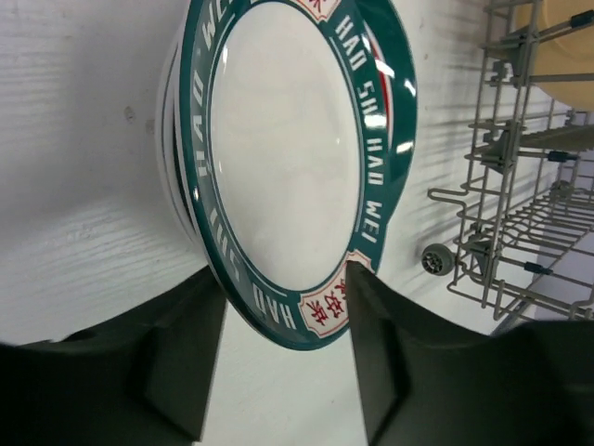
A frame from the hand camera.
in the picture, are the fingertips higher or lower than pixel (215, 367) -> Higher.
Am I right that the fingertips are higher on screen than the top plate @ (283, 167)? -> No.
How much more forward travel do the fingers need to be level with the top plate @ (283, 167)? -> Approx. 90 millimetres.
